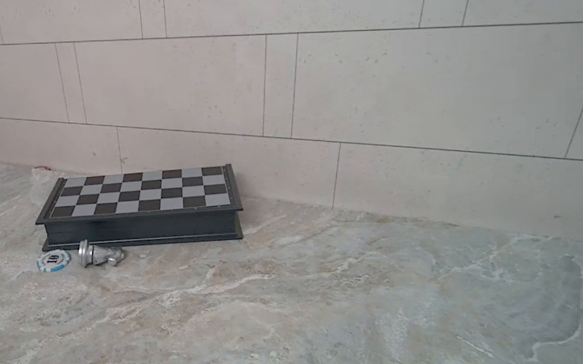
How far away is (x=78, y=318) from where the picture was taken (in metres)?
0.380

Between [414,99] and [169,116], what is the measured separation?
313 mm

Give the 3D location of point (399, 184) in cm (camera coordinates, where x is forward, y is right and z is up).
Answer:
(61.0, 12.2, -0.8)

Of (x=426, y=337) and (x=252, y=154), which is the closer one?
(x=426, y=337)

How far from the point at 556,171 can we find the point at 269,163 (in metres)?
0.298

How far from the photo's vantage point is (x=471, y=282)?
0.489 m

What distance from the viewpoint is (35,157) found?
71.9 cm

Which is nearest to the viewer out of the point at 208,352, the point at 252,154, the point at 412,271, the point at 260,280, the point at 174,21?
the point at 208,352

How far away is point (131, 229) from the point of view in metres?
0.493

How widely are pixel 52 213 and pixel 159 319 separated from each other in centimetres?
20.4

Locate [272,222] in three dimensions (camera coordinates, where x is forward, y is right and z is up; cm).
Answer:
(56.5, -2.7, -4.9)

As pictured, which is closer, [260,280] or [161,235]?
[260,280]

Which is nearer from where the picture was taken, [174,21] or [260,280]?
[260,280]

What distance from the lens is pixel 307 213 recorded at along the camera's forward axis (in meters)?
0.586

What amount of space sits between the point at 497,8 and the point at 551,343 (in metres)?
0.294

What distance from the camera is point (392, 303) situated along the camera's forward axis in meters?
0.451

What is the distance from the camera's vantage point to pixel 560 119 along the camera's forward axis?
554 millimetres

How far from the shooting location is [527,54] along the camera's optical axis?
1.765 feet

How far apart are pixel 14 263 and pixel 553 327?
1.737 feet

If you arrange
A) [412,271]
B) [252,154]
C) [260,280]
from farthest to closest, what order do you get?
[252,154], [412,271], [260,280]

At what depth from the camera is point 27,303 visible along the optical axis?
389 millimetres

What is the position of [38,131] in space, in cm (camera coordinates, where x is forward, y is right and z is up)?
(69.4, -44.3, 8.9)

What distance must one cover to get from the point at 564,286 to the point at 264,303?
0.270 meters
